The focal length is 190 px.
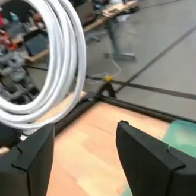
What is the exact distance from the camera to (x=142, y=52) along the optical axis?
3.12 meters

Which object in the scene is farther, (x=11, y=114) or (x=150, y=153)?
(x=11, y=114)

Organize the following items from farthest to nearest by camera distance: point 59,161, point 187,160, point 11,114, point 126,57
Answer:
point 126,57
point 59,161
point 11,114
point 187,160

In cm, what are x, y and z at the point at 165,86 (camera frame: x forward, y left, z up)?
(227.1, -72.6, 12.9)

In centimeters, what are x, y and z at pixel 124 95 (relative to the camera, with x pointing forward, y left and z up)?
(238.5, -30.3, 3.3)

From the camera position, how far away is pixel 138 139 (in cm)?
8.5

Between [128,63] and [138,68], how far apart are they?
0.28m

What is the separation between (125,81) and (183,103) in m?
0.83

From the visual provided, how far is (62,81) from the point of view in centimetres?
16.0

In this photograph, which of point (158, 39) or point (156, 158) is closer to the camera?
point (156, 158)

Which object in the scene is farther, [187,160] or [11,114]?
[11,114]

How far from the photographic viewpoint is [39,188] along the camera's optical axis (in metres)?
0.07

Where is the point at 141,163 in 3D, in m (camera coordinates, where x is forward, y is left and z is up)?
(0.081, -0.017, -0.026)

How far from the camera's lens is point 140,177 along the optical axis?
82mm

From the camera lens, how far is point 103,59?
11.497ft

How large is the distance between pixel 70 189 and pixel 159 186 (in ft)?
1.60

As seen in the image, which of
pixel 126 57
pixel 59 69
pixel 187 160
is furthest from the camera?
pixel 126 57

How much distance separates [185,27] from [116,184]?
340.1 cm

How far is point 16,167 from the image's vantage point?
5.6cm

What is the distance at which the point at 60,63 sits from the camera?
0.533 feet

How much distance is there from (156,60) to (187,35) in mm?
727

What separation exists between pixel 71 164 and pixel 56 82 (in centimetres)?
45.7

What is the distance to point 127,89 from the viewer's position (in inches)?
97.67
